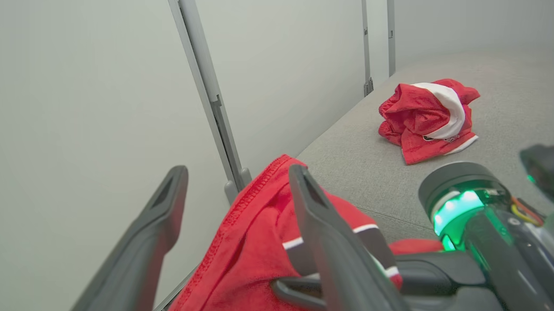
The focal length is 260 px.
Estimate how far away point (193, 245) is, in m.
0.739
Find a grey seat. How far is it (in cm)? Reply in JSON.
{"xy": [360, 170], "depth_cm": 49.3}
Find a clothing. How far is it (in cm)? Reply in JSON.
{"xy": [427, 113], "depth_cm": 45.3}
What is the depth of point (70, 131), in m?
0.483
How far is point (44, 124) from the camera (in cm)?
45.2
